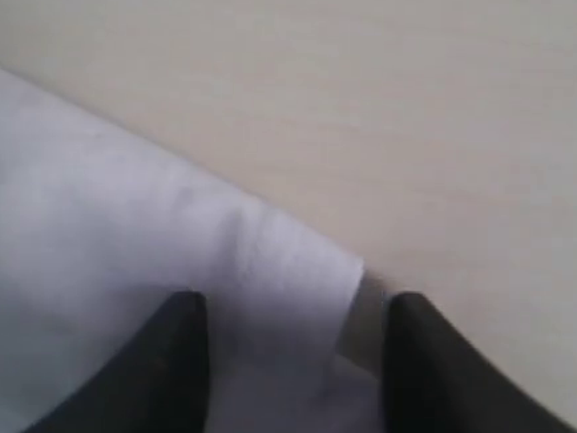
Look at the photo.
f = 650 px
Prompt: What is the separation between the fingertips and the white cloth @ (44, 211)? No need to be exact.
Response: 2 inches

